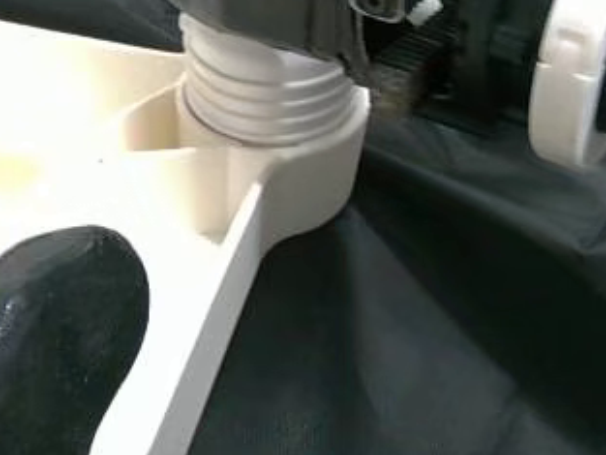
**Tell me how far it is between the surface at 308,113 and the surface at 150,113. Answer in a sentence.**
They're about 45 mm apart.

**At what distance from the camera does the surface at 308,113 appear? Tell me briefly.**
184 mm, roughly.

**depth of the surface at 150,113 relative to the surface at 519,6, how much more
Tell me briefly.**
Just about 80 mm.

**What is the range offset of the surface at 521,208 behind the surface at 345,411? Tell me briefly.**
About 40 mm further away.

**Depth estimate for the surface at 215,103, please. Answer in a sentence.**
Its depth is about 186 mm.

